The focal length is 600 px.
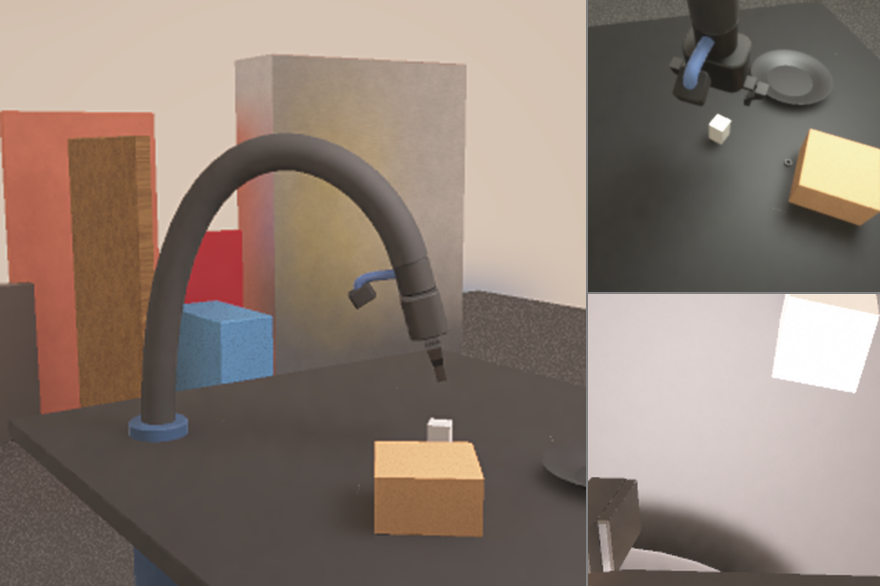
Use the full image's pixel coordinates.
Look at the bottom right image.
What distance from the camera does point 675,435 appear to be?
0.283 meters

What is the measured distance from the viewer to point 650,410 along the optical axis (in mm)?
275

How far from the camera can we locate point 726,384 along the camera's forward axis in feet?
0.855

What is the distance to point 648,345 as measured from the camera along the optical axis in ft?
0.831

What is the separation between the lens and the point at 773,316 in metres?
0.237

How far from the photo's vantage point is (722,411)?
271 millimetres
